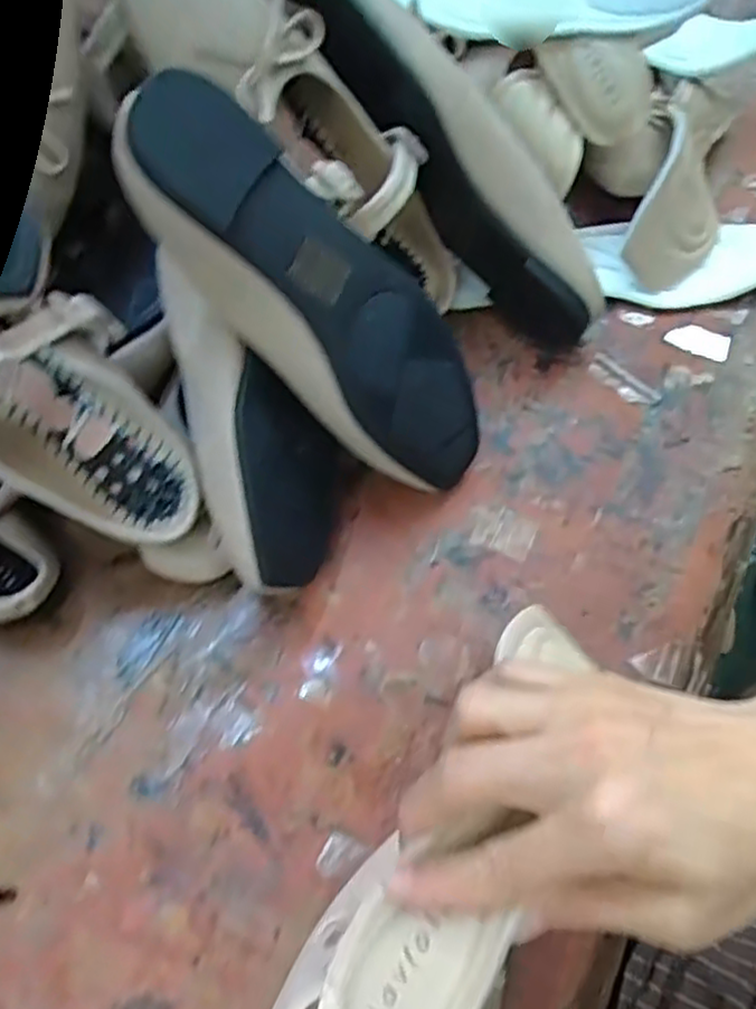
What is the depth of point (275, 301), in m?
0.34
